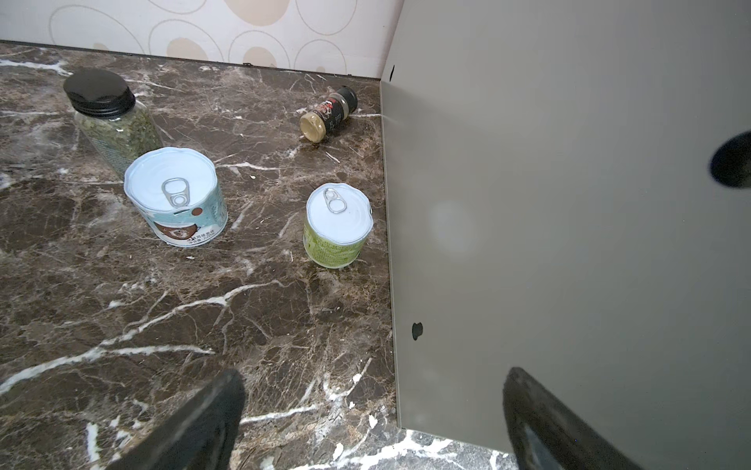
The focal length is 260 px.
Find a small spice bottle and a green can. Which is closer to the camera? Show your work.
Small spice bottle: pixel (113, 120), depth ≈ 23.2 cm
Green can: pixel (337, 227), depth ≈ 27.9 cm
Depths: 23.2 < 27.9
Closer to the camera: small spice bottle
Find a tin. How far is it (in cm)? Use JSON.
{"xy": [173, 190], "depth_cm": 24.7}
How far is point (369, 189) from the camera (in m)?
0.397
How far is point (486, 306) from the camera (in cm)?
15.7
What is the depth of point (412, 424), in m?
0.236
